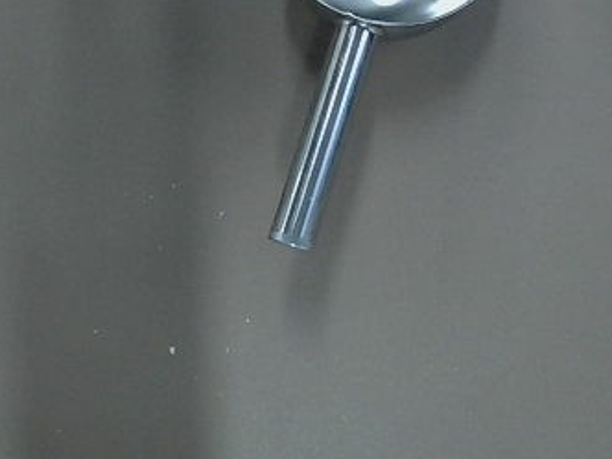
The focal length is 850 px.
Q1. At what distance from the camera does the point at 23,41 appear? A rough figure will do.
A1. about 0.39 meters

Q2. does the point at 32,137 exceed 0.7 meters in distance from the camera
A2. no

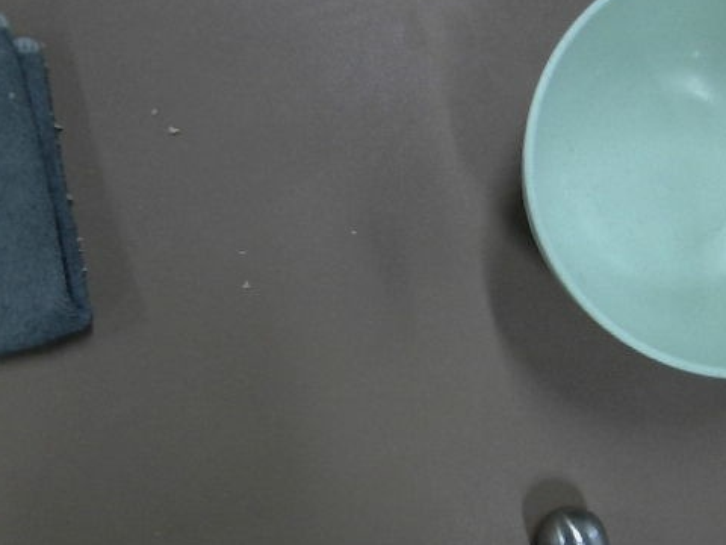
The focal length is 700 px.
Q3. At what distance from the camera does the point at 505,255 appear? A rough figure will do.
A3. about 0.26 meters

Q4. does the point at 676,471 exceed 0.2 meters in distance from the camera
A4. yes

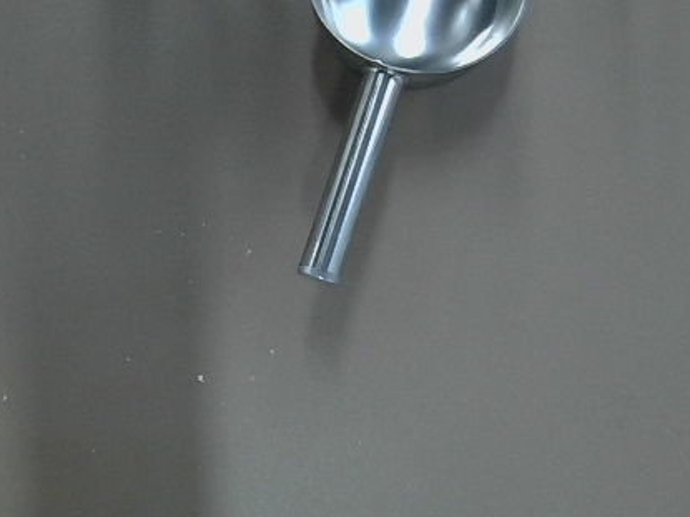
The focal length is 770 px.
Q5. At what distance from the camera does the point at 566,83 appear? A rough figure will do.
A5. about 0.39 meters

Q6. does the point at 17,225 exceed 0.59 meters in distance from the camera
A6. no

